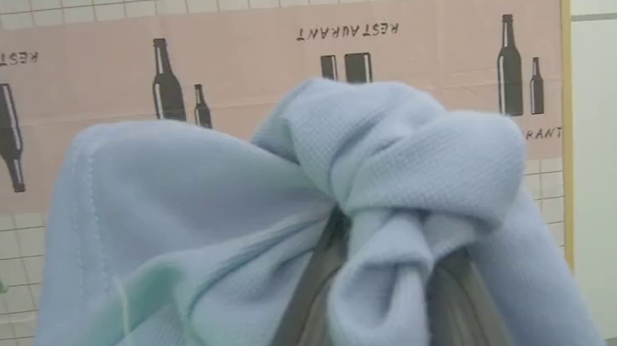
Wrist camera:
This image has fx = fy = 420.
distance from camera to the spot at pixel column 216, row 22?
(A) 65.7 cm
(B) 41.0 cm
(A) 65.7 cm
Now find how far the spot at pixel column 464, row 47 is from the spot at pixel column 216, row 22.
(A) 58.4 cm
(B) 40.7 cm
(B) 40.7 cm
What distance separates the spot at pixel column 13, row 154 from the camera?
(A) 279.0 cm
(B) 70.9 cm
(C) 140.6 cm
(B) 70.9 cm
